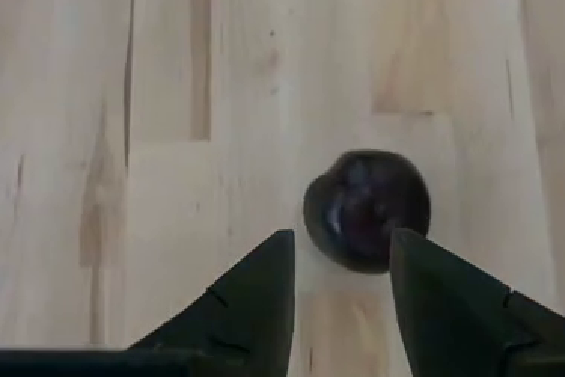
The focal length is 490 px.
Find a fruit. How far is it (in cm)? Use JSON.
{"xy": [366, 208], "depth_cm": 20.6}
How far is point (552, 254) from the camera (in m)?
0.25
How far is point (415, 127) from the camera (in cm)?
26.5
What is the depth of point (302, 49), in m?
0.27
